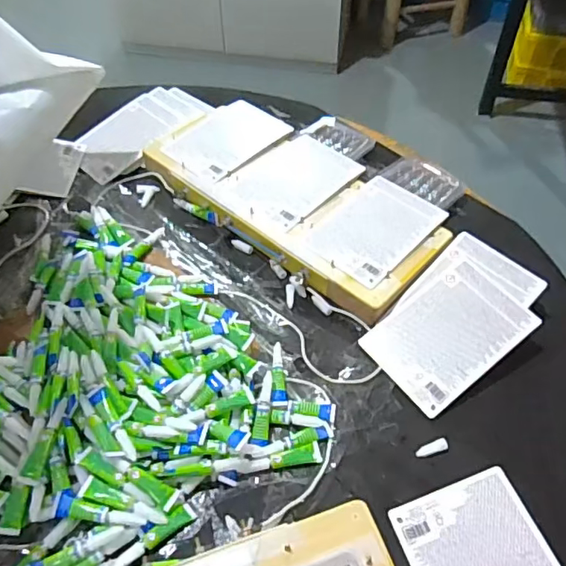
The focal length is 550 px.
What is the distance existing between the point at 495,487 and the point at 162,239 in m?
0.485

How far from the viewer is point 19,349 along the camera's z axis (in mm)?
588

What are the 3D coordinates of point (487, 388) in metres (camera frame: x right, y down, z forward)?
(0.218, 0.112, 0.580)

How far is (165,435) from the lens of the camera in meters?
0.521

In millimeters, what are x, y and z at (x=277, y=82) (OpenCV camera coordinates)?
(-26, -923, 2505)

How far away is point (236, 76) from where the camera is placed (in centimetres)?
254.5

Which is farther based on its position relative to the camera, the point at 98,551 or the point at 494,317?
the point at 494,317

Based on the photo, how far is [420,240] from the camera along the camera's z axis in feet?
2.205

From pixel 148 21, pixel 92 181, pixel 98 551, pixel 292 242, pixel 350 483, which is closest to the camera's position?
pixel 98 551

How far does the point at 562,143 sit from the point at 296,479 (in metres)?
2.158

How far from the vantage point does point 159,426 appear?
52.5cm

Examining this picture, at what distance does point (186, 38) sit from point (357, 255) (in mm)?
2210

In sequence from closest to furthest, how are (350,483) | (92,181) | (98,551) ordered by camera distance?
(98,551) < (350,483) < (92,181)

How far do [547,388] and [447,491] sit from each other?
0.162m

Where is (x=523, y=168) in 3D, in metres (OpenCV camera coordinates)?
(0.942, -0.451, 2.131)

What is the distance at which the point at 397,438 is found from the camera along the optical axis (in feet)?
1.819

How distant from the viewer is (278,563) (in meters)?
0.447

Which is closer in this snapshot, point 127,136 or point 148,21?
point 127,136

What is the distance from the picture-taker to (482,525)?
48.9cm

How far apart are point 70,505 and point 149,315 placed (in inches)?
8.25

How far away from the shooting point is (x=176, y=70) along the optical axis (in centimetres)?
260.6

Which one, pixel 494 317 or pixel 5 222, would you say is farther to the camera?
pixel 5 222

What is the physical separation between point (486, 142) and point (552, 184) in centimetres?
34.5
